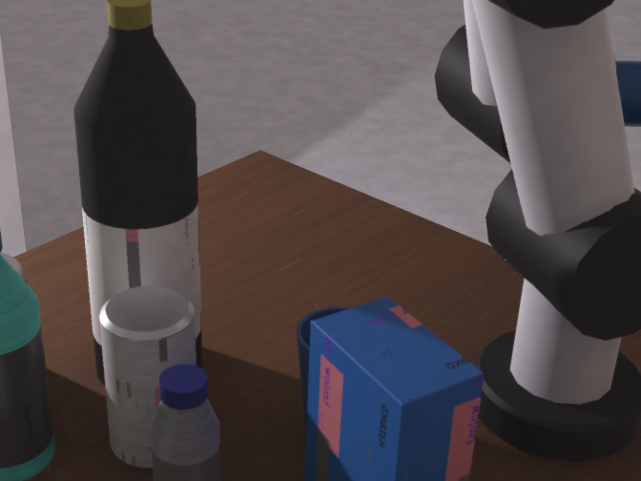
Tell me the distance from the viewpoint to the bottle seen at 185,428.
=> 65.3 centimetres
Depth-wise, which is further back, the spot at pixel 385,473 or the spot at pixel 487,416?
=> The spot at pixel 487,416
Give the depth of the spot at pixel 88,179 relative to the camera.
=> 75.6 centimetres
Guess how far the spot at pixel 94,301 is from the lens.
=> 81.3 centimetres
Please give distance of the can seen at 137,361 from the spot at pixel 88,179.
=> 14.0 centimetres
How far off is the spot at pixel 609,231 from whoever took this picture?
=> 69.9 centimetres
